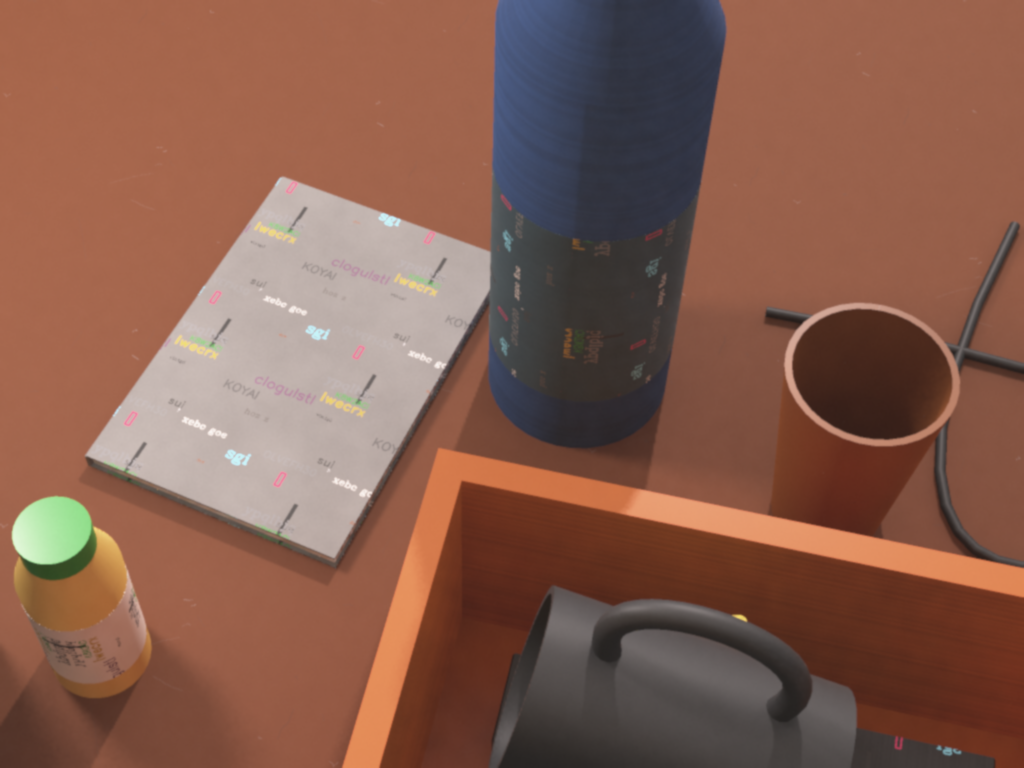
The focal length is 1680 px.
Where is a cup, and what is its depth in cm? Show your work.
Pixel: (863, 396)
Edges: (781, 401), (937, 433)
Size in the image = √((937 - 781)² + (433 - 401)²) = 159 px
True size ≈ 6.5 cm
Distance from the camera = focal length × true size / size in the image = 1680 × 6.5 / 159 = 68.7 cm
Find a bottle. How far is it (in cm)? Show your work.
Pixel: (79, 599)
Edges: (29, 619), (127, 574)
Size in the image = √((127 - 29)² + (619 - 574)²) = 108 px
True size ≈ 4.2 cm
Distance from the camera = focal length × true size / size in the image = 1680 × 4.2 / 108 = 65.3 cm
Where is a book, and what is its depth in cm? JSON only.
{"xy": [300, 370], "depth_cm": 81.6}
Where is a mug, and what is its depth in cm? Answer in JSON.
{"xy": [665, 693], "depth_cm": 56.4}
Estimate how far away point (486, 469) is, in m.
0.66
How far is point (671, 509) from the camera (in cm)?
64.8
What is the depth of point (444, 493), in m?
0.65
